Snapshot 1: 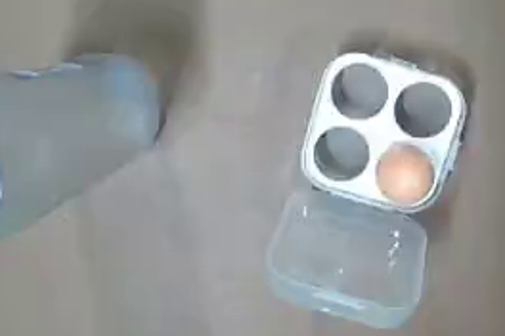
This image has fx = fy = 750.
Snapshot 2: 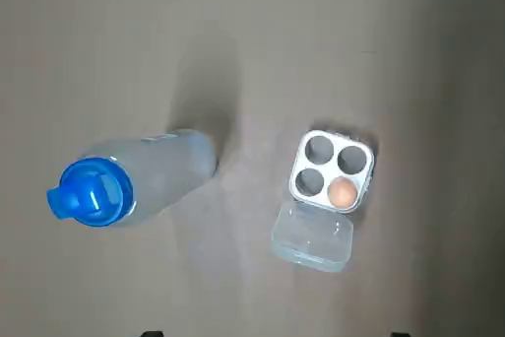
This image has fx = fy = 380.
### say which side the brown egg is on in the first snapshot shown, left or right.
right

